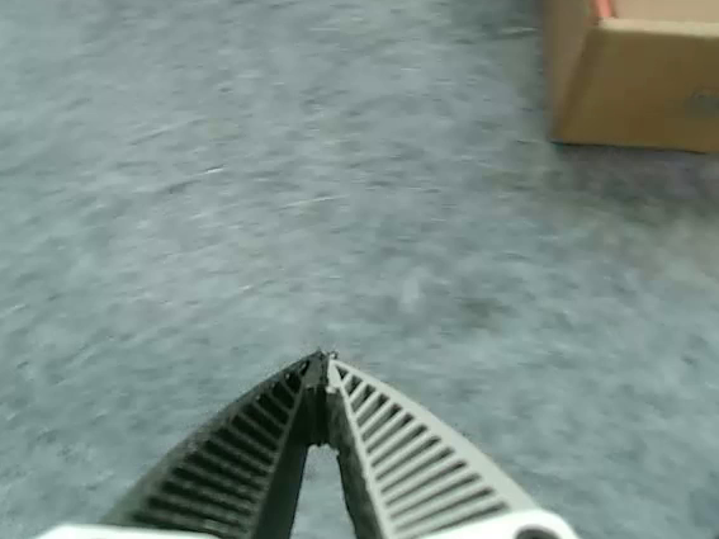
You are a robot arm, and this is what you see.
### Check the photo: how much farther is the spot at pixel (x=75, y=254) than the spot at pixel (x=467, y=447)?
9.7 cm, approximately.

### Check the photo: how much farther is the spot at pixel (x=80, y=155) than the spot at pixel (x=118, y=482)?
4.8 cm, approximately.

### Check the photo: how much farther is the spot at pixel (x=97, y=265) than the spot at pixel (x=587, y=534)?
4.0 cm, approximately.

